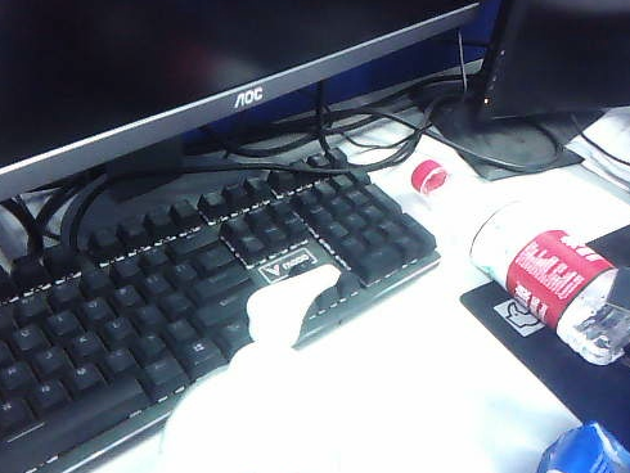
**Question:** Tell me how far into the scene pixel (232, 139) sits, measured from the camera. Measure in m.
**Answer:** About 0.579 m.

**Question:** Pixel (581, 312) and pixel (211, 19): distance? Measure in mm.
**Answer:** About 300 mm.

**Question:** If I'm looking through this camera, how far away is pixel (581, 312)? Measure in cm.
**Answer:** About 39.2 cm.

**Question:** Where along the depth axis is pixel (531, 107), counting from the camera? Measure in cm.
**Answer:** About 63.8 cm.

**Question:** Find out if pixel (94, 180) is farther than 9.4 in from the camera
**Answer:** Yep.

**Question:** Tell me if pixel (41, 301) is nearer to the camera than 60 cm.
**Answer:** Yep.

